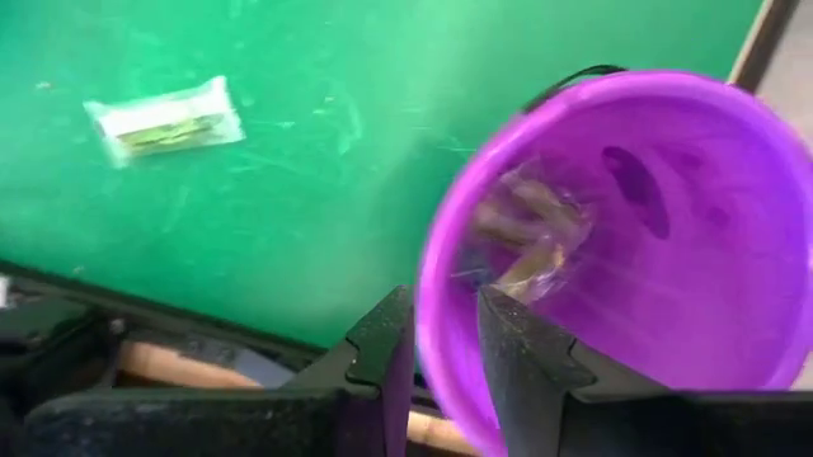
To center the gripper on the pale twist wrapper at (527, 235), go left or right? With the gripper as reference, the pale twist wrapper at (527, 235) sits to the right.
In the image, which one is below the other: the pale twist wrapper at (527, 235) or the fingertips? In the image, the fingertips are below the pale twist wrapper at (527, 235).
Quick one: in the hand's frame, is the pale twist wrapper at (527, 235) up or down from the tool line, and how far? For the arm to point straight at the pale twist wrapper at (527, 235), its up/down shift in the gripper's own frame is 3.6 centimetres down.
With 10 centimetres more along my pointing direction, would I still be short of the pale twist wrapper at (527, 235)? Yep
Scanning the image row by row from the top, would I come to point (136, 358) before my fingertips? Nope.
